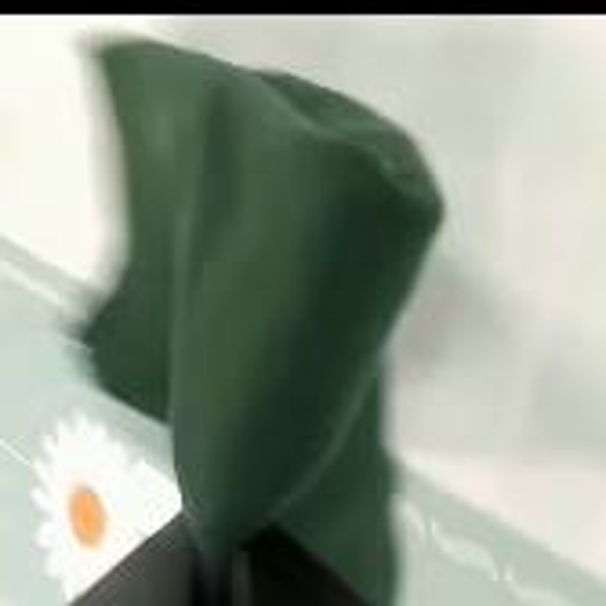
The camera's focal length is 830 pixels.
What is the depth value of the point at (x=34, y=139)? Use a full sentence.
Looking through the camera, the point at (x=34, y=139) is about 53.1 centimeters away.
Could you estimate how far the point at (x=448, y=520) is from the camera? Use a full sentence.
As far as I can tell, the point at (x=448, y=520) is 34.4 centimeters from the camera.
how far is the point at (x=520, y=92) from the point at (x=520, y=284) in real life
Use a full sentence.
Going straight from the point at (x=520, y=284) to the point at (x=520, y=92) covers 6.9 centimeters.
I need to know which is nearer the camera, the point at (x=520, y=92) or the point at (x=139, y=473). Use a full sentence.
Comparing the point at (x=520, y=92) and the point at (x=139, y=473), the smaller distance from the camera belongs to the point at (x=520, y=92).
Which has the larger distance to the camera, the point at (x=542, y=306) or the point at (x=16, y=197)? Use a full sentence.
Looking at the point at (x=542, y=306) and the point at (x=16, y=197), the one further back is the point at (x=16, y=197).
Work out how far the point at (x=520, y=284) is from the camera's viewpoint. Use a full sentence.
The z-distance from the camera to the point at (x=520, y=284) is 32.0 centimeters.
